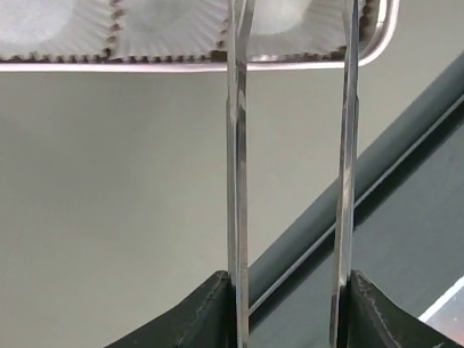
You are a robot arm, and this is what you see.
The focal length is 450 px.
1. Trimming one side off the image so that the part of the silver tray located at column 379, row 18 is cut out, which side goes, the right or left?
right
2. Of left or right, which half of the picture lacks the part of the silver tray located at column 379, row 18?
left
